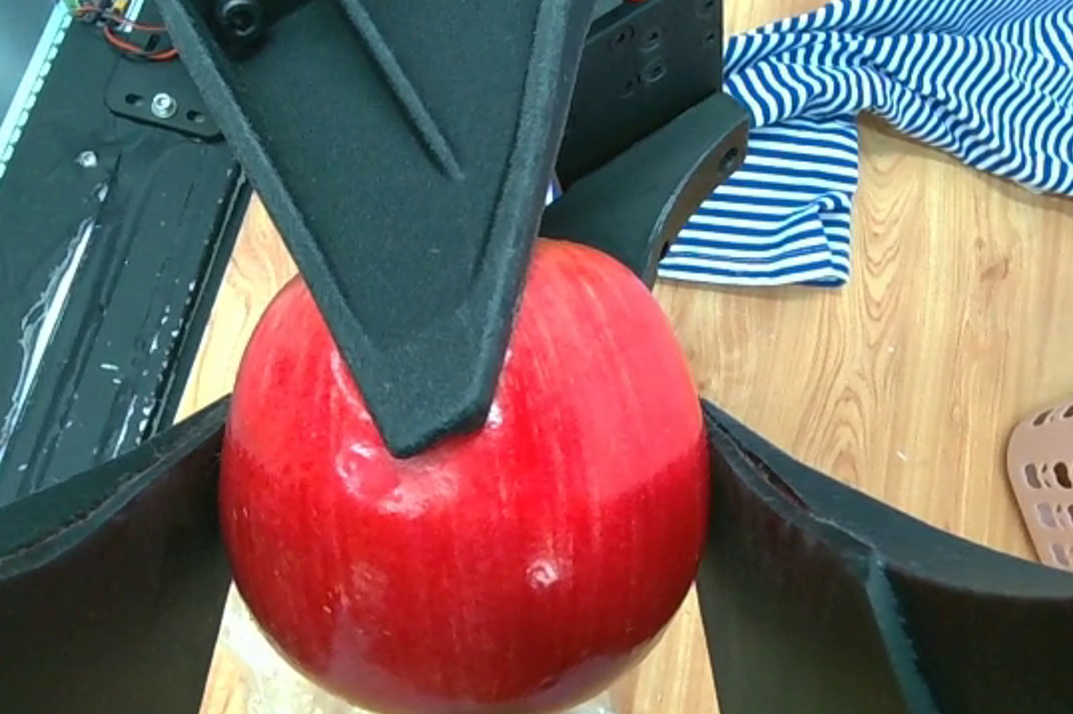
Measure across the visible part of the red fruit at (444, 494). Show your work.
Physical size ≈ 7.1 cm
Edges: (224, 529), (707, 454)
Apparent size = √((707 − 224)² + (529 − 454)²) = 489 px
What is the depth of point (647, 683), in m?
0.412
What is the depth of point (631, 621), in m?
0.101
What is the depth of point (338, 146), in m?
0.107
